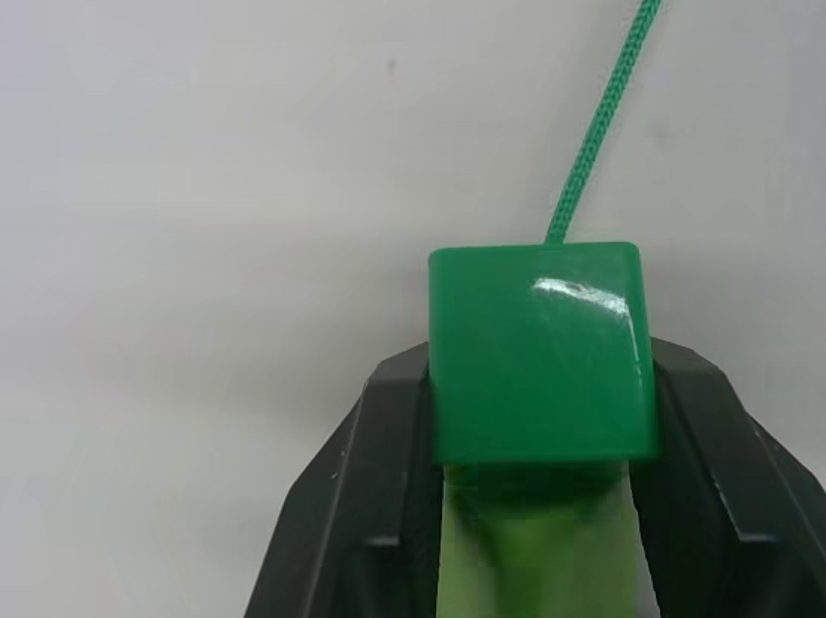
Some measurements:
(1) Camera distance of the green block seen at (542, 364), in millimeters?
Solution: 74
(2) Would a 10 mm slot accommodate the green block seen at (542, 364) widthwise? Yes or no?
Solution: No.
